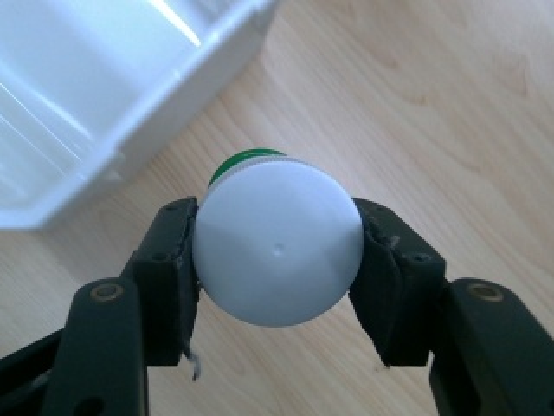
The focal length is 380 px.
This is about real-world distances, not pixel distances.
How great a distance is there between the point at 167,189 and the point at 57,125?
84 mm

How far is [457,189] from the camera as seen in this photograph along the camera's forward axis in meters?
0.287

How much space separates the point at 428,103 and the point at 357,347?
7.27 inches

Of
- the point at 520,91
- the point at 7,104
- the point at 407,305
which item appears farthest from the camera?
the point at 520,91

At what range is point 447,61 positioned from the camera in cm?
27.9

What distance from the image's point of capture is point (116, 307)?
63 mm

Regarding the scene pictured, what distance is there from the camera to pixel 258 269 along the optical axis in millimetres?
87

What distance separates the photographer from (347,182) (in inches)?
10.80

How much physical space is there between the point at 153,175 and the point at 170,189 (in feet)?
0.050

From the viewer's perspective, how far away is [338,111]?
270 mm

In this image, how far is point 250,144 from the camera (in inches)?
10.31

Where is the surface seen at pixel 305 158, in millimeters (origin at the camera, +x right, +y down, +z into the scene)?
(20, -35, 269)

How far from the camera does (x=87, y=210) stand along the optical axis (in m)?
0.249

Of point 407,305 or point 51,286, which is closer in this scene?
point 407,305

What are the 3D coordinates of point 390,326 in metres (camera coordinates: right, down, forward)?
(0.022, 0.024, 0.077)

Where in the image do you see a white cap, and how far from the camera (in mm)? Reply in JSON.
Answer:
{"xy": [277, 252], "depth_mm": 87}

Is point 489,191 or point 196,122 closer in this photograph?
point 196,122

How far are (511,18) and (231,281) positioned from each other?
30.7 cm
